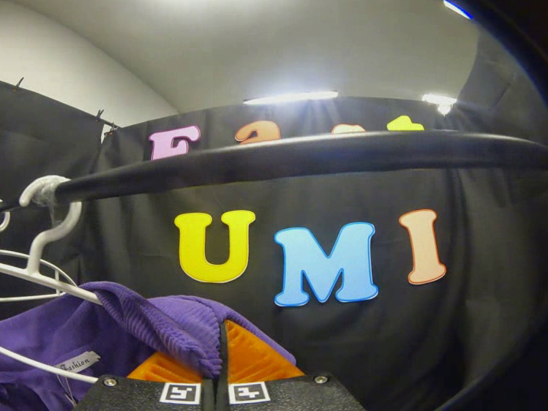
Q1. For this image, determine the depth of the spot at pixel [173, 193].
A: 46.5 cm
B: 92.5 cm
A1. B

Q2. For this image, determine the depth of the spot at pixel [167, 187].
A: 2.8 cm
B: 5.4 cm
C: 10.4 cm
A2. C

Q3. For this image, determine the depth of the spot at pixel [35, 200].
A: 17.5 cm
B: 11.4 cm
A3. B

Q4. For this image, determine the depth of the spot at pixel [153, 85].
A: 856.1 cm
B: 528.8 cm
C: 326.7 cm
D: 201.8 cm
A4. D

